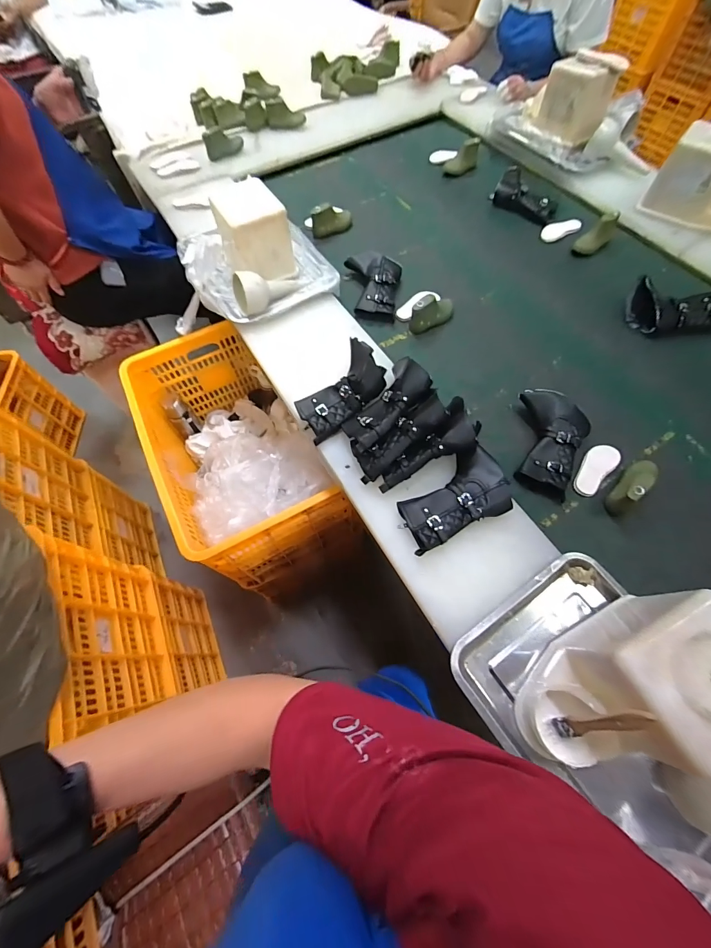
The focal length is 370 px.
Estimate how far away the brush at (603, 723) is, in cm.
41.6
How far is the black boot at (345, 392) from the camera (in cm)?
71.2
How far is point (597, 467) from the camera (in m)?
0.714
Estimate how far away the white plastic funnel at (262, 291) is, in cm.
81.9
